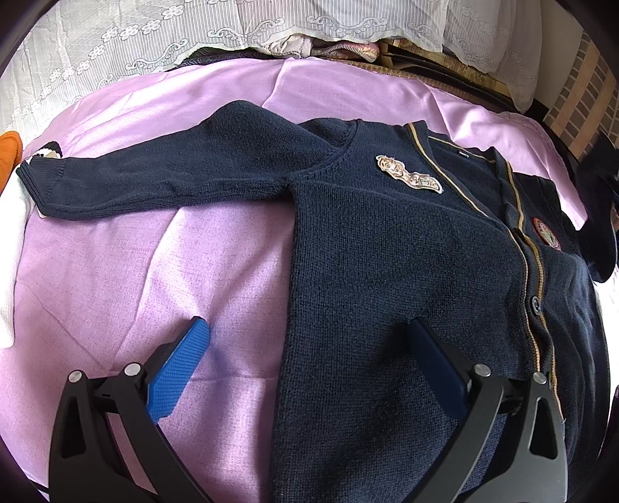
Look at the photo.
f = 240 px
Operator: Distance of point (454, 241) from the lens (meters)? Roughly is fine. Leave out the unit.
Robot: 0.12
Operator: Depth estimate for point (483, 222), please. (in meters) Roughly is fine. Leave out the unit.
Robot: 0.13
Operator: For this image, determine the depth of point (474, 127). (in meters) Roughly is fine. Leave out the unit.
Robot: 0.26
